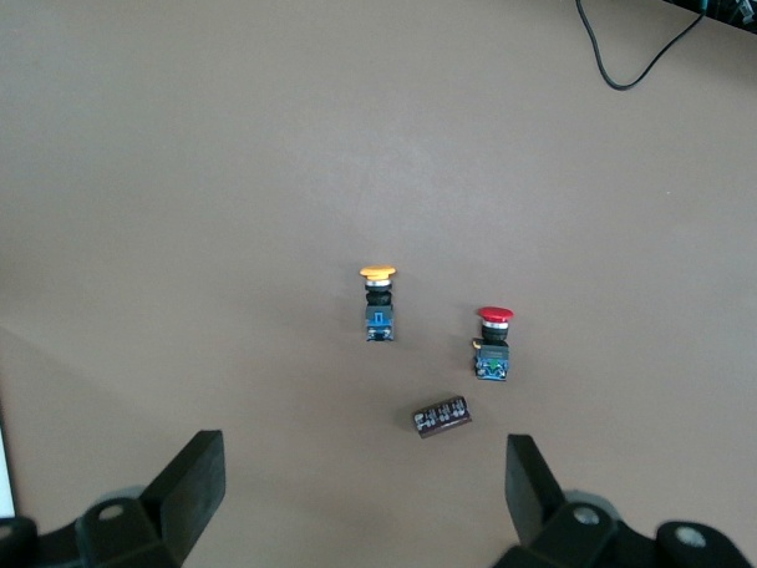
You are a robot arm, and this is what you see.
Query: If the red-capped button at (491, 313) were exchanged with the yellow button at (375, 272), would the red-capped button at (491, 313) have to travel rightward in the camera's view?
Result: No
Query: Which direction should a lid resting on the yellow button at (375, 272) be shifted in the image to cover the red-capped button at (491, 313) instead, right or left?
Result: Right
